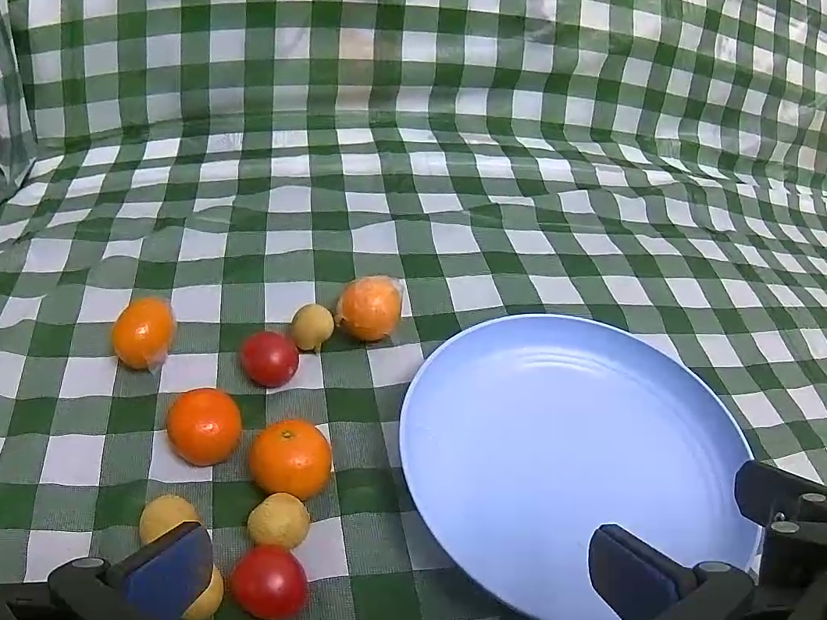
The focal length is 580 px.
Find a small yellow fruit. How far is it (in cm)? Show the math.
Location: (279, 521)
Opposite edges: (249, 515), (309, 524)
Size in pixels = sqrt((309 - 249)**2 + (524 - 515)**2) = 61 px
Real size ~ 2.7 cm
Depth = focal length * real size / size in pixels = 580 * 2.7 / 61 = 25.7 cm
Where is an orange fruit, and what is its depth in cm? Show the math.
Location: (292, 457)
Opposite edges: (249, 450), (331, 465)
Size in pixels = sqrt((331 - 249)**2 + (465 - 450)**2) = 83 px
Real size ~ 3.9 cm
Depth = focal length * real size / size in pixels = 580 * 3.9 / 83 = 27.3 cm
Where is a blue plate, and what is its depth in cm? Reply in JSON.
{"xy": [543, 429], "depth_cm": 31.5}
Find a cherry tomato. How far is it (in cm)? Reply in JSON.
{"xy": [270, 581], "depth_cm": 21.8}
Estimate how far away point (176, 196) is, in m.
0.44
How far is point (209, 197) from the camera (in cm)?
44.0
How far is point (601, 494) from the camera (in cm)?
29.2
